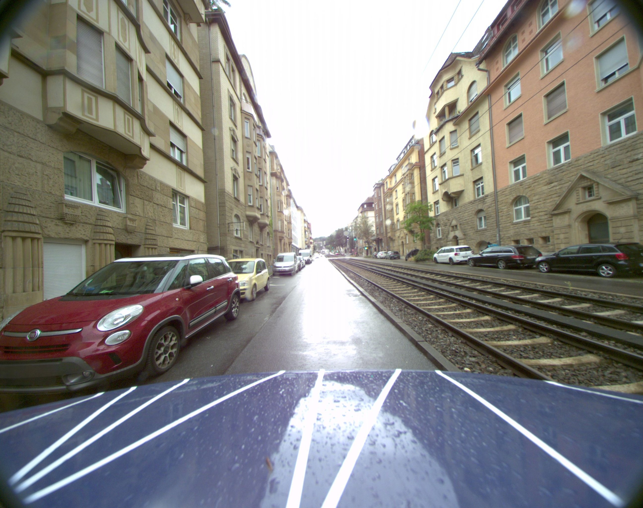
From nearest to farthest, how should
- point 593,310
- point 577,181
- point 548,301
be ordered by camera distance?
point 593,310 < point 548,301 < point 577,181

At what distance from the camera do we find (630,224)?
11640mm

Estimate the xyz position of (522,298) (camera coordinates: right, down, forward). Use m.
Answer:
(6.49, 1.37, 7.34)

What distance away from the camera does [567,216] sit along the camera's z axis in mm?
14611

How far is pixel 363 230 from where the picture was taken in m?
60.0

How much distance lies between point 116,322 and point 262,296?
718cm

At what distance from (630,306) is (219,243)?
60.9 ft

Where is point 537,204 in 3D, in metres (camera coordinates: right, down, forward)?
(15.94, -3.83, 16.76)

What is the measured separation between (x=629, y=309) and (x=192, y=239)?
15.8 m

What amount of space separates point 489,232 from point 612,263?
45.2 ft

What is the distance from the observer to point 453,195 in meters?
25.9

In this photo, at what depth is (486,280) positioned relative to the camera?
10.5 m

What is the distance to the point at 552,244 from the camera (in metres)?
15.9

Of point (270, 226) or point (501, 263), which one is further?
point (270, 226)

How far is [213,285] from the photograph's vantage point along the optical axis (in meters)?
4.70

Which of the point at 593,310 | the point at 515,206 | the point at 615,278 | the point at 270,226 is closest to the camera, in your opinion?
the point at 593,310

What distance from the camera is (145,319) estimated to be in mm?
2905

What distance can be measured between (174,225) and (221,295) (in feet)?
27.9

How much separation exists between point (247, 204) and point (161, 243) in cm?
1185

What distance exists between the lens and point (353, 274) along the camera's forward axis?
17468 millimetres

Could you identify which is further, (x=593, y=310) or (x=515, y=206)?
(x=515, y=206)

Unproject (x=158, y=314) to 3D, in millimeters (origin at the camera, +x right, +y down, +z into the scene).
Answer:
(-2259, 792, 3100)

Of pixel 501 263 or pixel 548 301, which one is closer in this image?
pixel 548 301
